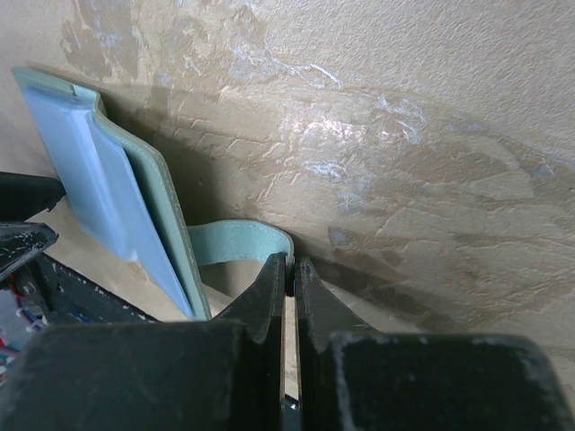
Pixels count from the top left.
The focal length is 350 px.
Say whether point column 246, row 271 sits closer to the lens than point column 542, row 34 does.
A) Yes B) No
B
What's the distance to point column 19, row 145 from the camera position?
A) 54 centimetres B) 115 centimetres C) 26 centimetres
C
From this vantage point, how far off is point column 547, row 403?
3 centimetres
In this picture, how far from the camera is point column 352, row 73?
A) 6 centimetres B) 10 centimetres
B
